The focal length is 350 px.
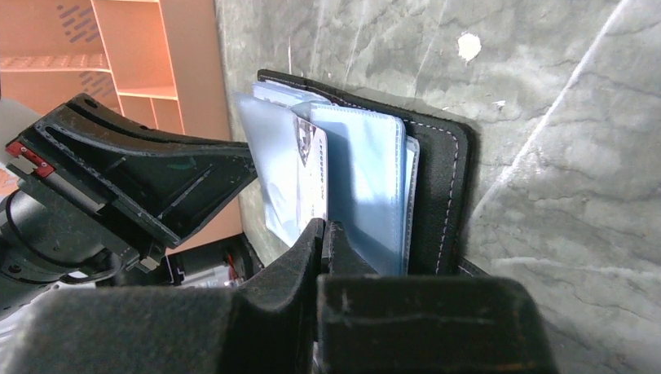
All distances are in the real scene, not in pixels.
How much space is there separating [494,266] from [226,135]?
1.004 feet

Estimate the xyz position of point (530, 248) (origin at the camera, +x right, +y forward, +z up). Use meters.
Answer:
(0.050, 0.086, -0.015)

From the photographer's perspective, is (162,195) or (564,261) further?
(162,195)

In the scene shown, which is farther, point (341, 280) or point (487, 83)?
point (487, 83)

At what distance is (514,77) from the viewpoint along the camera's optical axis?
80 mm

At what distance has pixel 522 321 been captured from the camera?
0.032m

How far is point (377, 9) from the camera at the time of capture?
11.7 centimetres

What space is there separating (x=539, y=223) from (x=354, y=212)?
0.236ft

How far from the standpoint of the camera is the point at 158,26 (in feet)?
1.087

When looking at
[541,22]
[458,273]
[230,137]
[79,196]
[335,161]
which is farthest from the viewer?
[230,137]

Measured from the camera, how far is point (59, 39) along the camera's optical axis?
1.637 ft

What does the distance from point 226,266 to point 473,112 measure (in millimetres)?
420

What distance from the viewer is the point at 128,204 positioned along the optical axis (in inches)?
8.04

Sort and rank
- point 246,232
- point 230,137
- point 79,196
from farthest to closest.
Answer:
point 246,232 → point 230,137 → point 79,196

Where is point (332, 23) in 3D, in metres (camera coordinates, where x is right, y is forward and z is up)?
(0.001, 0.142, 0.066)

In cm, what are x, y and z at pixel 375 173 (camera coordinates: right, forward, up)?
(1.6, 12.7, 0.5)

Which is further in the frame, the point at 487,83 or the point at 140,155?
the point at 140,155

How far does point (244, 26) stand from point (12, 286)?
8.41 inches

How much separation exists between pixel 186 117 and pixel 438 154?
282 mm

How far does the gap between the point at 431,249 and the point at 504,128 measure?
4.7 cm

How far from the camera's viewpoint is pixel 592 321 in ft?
0.249

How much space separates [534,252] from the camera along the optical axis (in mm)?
85

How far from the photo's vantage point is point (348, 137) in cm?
13.5
